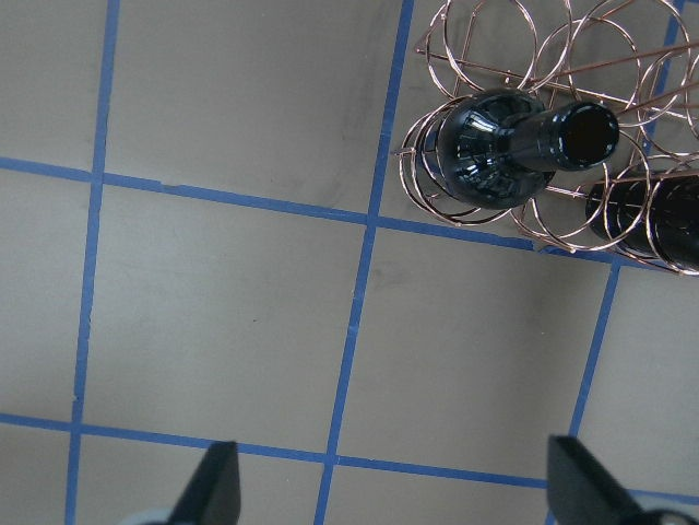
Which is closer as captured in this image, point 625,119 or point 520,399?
point 625,119

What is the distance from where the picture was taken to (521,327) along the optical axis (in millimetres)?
484

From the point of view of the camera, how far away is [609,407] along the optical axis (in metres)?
0.503

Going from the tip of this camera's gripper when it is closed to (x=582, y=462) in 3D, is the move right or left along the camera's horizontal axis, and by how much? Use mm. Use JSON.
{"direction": "right", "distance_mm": 46}

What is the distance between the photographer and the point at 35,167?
0.439m

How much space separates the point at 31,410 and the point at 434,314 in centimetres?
39.0

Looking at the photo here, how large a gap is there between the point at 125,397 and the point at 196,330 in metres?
0.095

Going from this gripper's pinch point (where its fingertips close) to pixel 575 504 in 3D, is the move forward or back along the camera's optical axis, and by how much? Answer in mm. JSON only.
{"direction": "back", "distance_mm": 33}

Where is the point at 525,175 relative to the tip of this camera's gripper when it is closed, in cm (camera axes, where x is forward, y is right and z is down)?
(12.3, 8.5, -10.6)

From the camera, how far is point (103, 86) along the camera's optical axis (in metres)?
0.431

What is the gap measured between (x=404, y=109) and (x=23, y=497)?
0.517 metres

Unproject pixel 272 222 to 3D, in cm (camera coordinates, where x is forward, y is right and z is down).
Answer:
(45.7, -7.1, -3.6)

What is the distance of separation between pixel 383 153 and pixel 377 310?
0.469 feet

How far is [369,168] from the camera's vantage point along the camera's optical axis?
0.453m

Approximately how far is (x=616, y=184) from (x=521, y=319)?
0.483ft

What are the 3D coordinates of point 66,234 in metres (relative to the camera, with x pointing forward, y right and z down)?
(0.450, -0.254, -0.025)

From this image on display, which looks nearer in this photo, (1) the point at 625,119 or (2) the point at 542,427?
(1) the point at 625,119

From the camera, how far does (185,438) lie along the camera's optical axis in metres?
0.488

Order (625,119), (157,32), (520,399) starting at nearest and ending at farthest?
(157,32) → (625,119) → (520,399)

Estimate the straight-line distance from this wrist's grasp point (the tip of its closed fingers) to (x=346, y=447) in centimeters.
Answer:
35.9

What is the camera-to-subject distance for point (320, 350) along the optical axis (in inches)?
18.86

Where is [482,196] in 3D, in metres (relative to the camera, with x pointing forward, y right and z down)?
(0.303, 0.078, -0.040)

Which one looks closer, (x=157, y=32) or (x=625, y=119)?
(x=157, y=32)

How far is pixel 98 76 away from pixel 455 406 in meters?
0.439

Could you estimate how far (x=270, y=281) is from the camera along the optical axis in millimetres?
466

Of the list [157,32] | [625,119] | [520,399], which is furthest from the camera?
[520,399]

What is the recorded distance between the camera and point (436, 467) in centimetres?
50.5
